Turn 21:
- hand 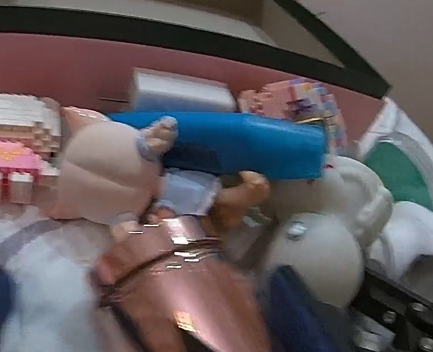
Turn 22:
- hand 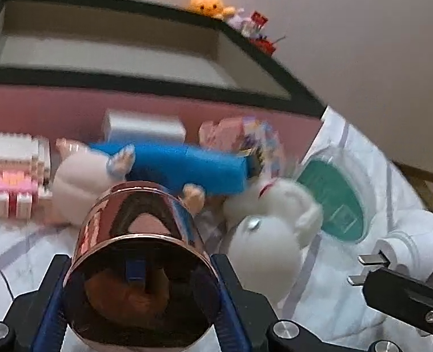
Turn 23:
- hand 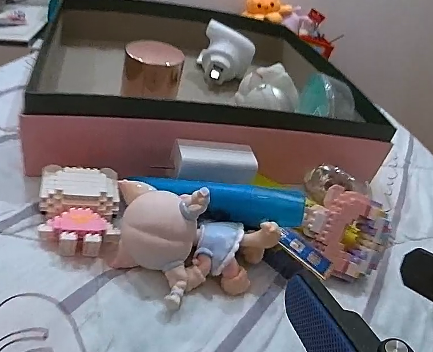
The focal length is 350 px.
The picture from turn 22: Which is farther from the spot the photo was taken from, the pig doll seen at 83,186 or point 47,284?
pig doll seen at 83,186
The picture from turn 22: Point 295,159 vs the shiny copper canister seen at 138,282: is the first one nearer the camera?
No.
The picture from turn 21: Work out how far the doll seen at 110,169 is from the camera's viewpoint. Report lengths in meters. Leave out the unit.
0.117
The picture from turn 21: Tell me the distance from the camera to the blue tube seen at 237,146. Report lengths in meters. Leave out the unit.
0.131
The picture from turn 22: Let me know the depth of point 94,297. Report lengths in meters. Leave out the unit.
0.088
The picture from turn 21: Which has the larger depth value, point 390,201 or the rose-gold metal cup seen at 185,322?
point 390,201
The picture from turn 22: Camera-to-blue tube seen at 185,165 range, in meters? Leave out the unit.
0.177
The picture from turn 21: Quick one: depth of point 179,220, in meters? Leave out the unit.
0.108
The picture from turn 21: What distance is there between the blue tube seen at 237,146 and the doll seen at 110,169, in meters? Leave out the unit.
0.047
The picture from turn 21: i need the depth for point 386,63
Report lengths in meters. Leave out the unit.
1.663
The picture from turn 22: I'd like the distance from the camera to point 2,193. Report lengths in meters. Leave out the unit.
0.150
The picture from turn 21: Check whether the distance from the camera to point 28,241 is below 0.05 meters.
No.
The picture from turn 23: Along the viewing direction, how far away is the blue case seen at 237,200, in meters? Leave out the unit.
0.181
